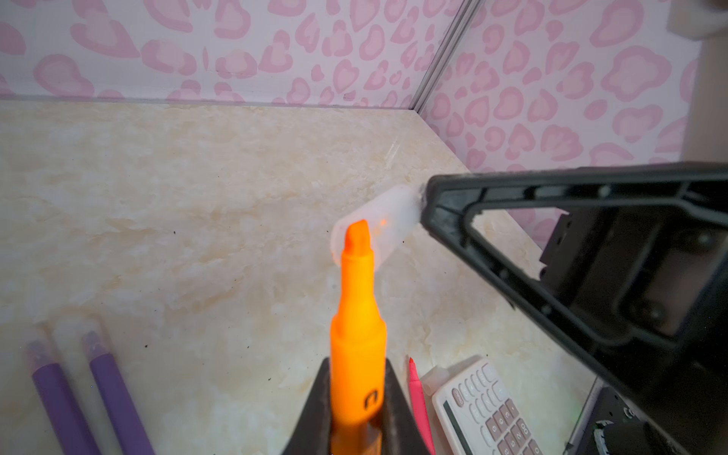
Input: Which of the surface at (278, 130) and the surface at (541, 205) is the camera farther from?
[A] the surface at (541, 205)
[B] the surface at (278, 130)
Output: [B]
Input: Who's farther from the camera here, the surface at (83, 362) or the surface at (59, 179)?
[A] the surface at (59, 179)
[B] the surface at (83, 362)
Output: [A]
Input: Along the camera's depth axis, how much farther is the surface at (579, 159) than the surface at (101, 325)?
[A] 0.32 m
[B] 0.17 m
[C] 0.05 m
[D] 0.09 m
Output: [A]
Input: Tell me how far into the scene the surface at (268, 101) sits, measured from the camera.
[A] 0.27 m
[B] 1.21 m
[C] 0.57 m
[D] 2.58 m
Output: [C]
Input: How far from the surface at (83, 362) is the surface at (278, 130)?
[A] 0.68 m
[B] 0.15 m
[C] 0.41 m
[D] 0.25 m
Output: [C]
